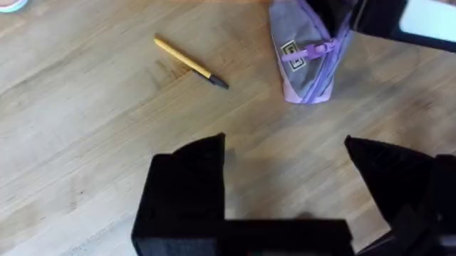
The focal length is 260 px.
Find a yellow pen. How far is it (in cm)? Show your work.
Location: (216, 81)
Endpoints: (154, 39), (227, 88)
Apparent size = sqrt((227 - 154)^2 + (88 - 39)^2) = 88 px
True size ≈ 14.6 cm
Distance = focal length * true size / apparent size = 260 * 14.6 / 88 = 43.1 cm
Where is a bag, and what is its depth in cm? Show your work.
Location: (311, 33)
Endpoints: (276, 51), (344, 51)
Apparent size = 344 - 276 = 68 px
True size ≈ 9.4 cm
Distance = focal length * true size / apparent size = 260 * 9.4 / 68 = 35.9 cm
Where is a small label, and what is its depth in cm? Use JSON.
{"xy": [290, 47], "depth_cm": 36.6}
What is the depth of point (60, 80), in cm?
42.5
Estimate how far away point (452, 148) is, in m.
0.38
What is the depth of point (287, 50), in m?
0.37
